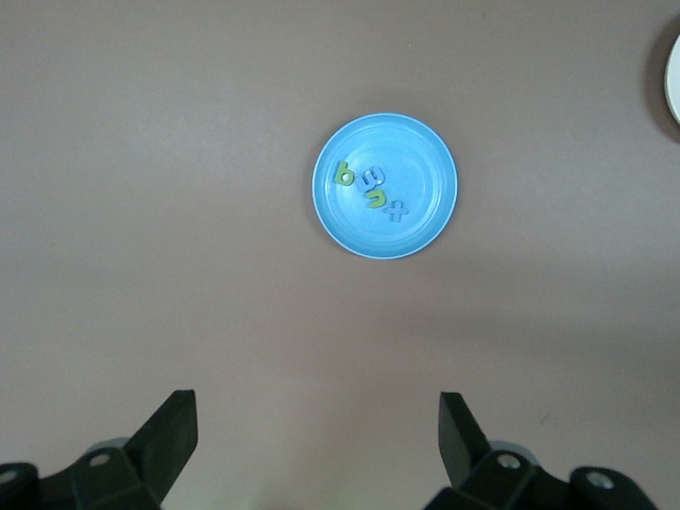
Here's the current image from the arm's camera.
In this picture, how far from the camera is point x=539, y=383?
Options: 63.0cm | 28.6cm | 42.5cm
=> 63.0cm
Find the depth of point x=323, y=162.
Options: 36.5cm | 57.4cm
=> 57.4cm
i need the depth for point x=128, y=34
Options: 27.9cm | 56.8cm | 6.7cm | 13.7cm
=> 56.8cm
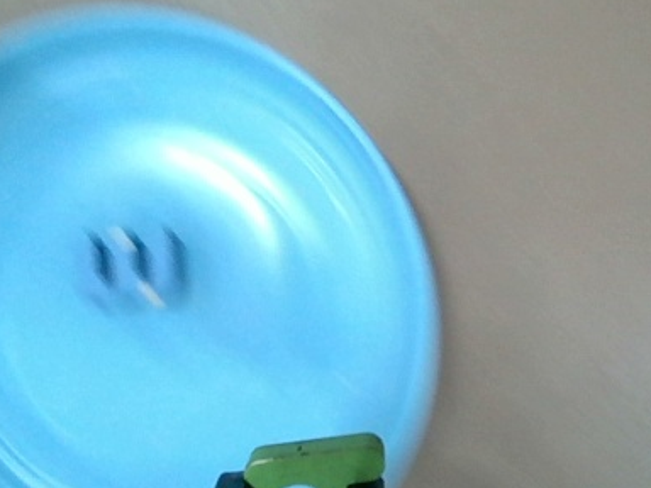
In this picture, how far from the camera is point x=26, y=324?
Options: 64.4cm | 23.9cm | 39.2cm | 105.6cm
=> 23.9cm
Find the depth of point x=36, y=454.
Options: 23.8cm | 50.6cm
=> 23.8cm
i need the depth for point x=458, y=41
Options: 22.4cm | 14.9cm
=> 22.4cm
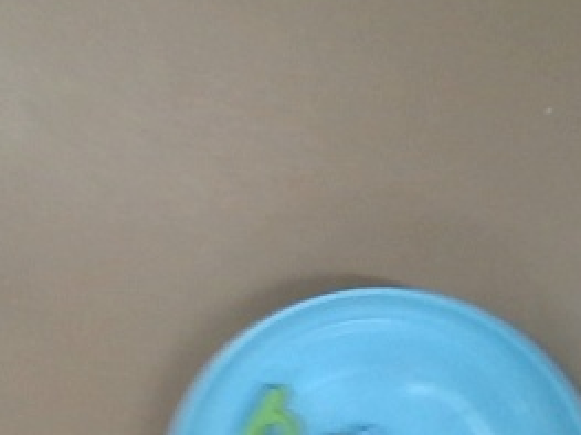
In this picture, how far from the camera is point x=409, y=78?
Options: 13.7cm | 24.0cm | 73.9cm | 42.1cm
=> 42.1cm
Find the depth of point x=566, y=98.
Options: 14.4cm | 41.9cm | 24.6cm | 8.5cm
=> 41.9cm
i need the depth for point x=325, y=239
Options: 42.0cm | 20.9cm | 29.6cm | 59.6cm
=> 42.0cm
